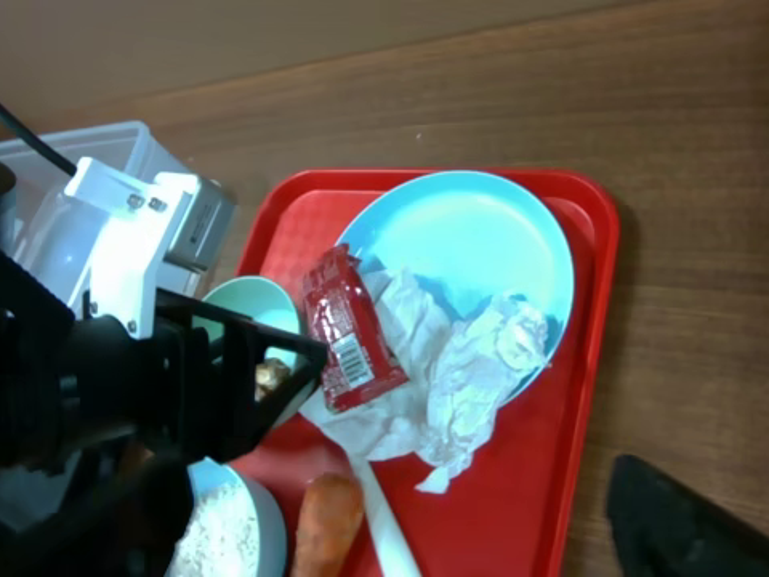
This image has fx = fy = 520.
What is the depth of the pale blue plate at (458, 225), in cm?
34.9
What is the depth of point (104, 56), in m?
0.606
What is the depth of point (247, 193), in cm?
50.7
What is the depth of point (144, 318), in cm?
22.0
